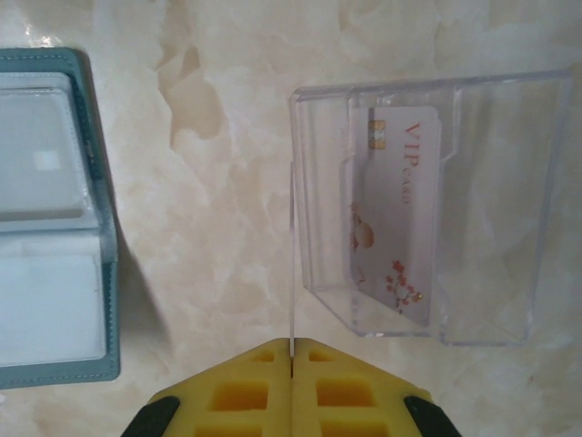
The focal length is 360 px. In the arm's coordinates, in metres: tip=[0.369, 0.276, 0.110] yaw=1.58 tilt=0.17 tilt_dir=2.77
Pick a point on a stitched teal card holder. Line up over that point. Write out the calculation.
Stitched teal card holder: pixel (59, 331)
Spot straight below the gripper: (279, 236)
Offset right in the image ≈ -0.107 m
Offset up in the image ≈ -0.039 m
Image right, in the arm's axes = (cos(yaw), sin(yaw)) = (cos(1.58), sin(1.58)) = (-0.009, 1.000)
Image up, in the arm's axes = (-sin(yaw), cos(yaw)) = (-1.000, -0.009)
Move = offset right × image right + offset up × image up = -0.107 × (-0.009, 1.000) + (-0.039) × (-1.000, -0.009) = (0.040, -0.107) m
Target = tip + move = (0.369, 0.276) + (0.040, -0.107) = (0.409, 0.169) m
Distance to move = √(0.040² + (-0.107)²) = 0.114 m
Lined up already (within 0.02 m)? 0.114 ≥ 0.02, so no
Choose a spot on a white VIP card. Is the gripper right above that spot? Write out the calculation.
White VIP card: pixel (393, 172)
Spot straight below the gripper: (279, 236)
Offset right in the image ≈ 0.044 m
Offset up in the image ≈ 0.040 m
Image right, in the arm's axes = (cos(yaw), sin(yaw)) = (cos(1.58), sin(1.58)) = (-0.009, 1.000)
Image up, in the arm's axes = (-sin(yaw), cos(yaw)) = (-1.000, -0.009)
Move = offset right × image right + offset up × image up = 0.044 × (-0.009, 1.000) + 0.040 × (-1.000, -0.009) = (-0.040, 0.044) m
Target = tip + move = (0.369, 0.276) + (-0.040, 0.044) = (0.329, 0.320) m
Distance to move = √((-0.040)² + 0.044²) = 0.059 m
Lined up (within 0.02 m)? 0.059 ≥ 0.02, so no
